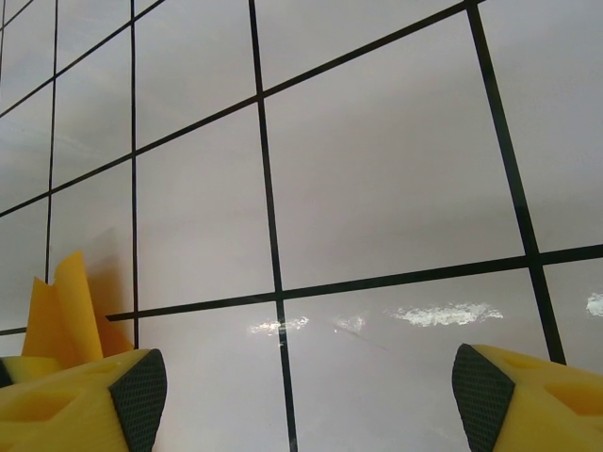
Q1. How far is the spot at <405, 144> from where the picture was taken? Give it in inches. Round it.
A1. 6 inches.

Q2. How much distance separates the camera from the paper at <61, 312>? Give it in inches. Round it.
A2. 9 inches.

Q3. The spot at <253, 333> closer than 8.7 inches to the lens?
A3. Yes.

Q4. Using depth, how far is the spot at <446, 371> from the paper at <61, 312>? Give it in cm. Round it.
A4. 23 centimeters.

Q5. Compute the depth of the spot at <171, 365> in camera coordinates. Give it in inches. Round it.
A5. 8 inches.

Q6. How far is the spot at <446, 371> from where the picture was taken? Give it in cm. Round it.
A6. 13 centimeters.

